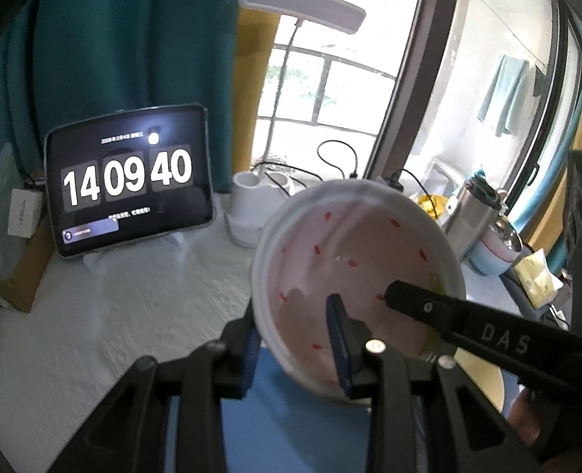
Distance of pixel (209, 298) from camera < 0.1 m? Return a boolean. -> False
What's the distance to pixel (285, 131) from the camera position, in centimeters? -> Around 173.9 cm.
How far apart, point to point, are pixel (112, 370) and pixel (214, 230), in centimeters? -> Roughly 23.9 cm in a straight line.
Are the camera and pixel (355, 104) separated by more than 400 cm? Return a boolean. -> False
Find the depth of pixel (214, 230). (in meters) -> Looks like 0.343 m.
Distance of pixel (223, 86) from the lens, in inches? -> About 10.5 in from the camera.
